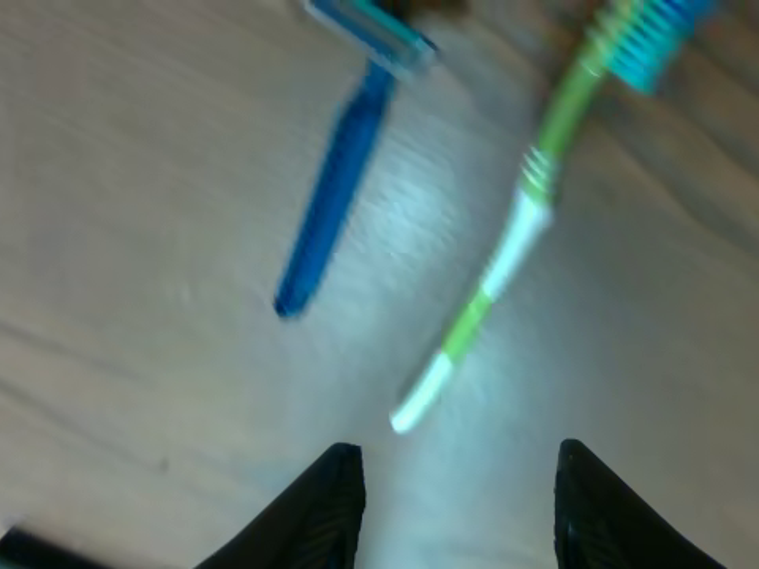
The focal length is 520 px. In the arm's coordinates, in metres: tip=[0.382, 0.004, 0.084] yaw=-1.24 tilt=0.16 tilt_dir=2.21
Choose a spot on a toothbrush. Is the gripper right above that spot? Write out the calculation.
Toothbrush: pixel (506, 271)
Going straight down, the gripper lands at: (485, 253)
Gap right in the image ≈ 0.008 m
Gap up in the image ≈ -0.001 m
Image right, in the arm's axes = (cos(yaw), sin(yaw)) = (cos(-1.24), sin(-1.24)) = (0.325, -0.946)
Image up, in the arm's axes = (-sin(yaw), cos(yaw)) = (0.946, 0.325)
Move = gap right * image right + gap up * image up = 0.008 * (0.325, -0.946) + (-0.001) * (0.946, 0.325) = (0.002, -0.008) m
Target = tip + move = (0.382, 0.004) + (0.002, -0.008) = (0.384, -0.004) m
Distance to move = sqrt(0.002^2 + (-0.008)^2) = 0.008 m
Lined up (within 0.02 m)? 0.008 < 0.02, so yes
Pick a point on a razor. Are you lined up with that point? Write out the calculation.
Razor: pixel (337, 188)
Going straight down, the gripper lands at: (485, 253)
Gap right in the image ≈ -0.050 m
Gap up in the image ≈ 0.020 m
Image right, in the arm's axes = (cos(yaw), sin(yaw)) = (cos(-1.24), sin(-1.24)) = (0.325, -0.946)
Image up, in the arm's axes = (-sin(yaw), cos(yaw)) = (0.946, 0.325)
Move = gap right * image right + gap up * image up = -0.050 * (0.325, -0.946) + 0.020 * (0.946, 0.325) = (0.003, 0.054) m
Target = tip + move = (0.382, 0.004) + (0.003, 0.054) = (0.385, 0.058) m
Distance to move = sqrt(0.003^2 + 0.054^2) = 0.054 m
Lined up (within 0.02 m)? 0.054 >= 0.02, so no
